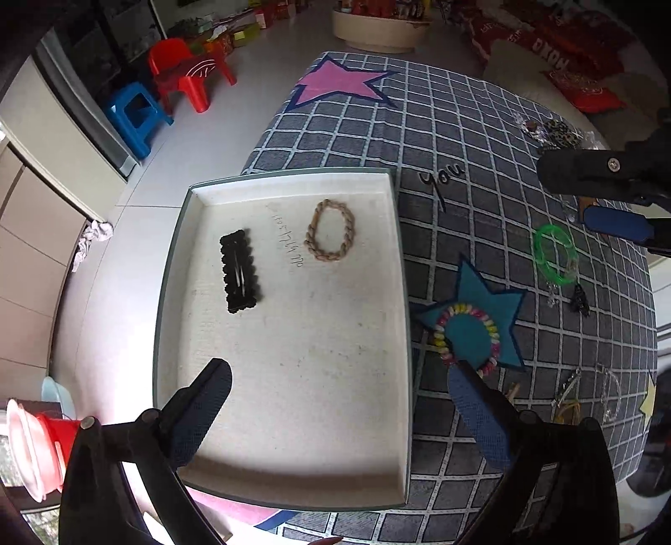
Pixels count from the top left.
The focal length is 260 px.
Give the pixel coordinates of the black hair clip.
=> (241, 271)
Find the white tray and give the pixel.
=> (294, 419)
From the camera, how far is the surface at (504, 159)? Use centimeters. Roughly is fine. Leave out the unit.
=> 28
How much distance separates the camera from the surface at (250, 304)? Use centimeters. Roughly is fine. Leave out the unit.
=> 22
